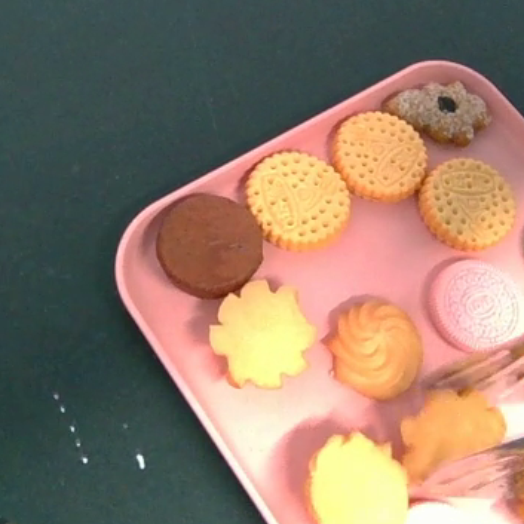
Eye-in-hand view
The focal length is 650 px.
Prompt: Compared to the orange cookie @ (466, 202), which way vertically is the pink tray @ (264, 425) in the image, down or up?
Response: down

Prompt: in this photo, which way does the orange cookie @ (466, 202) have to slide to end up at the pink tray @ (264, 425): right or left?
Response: left

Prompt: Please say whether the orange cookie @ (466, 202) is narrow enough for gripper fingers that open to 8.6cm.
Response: yes

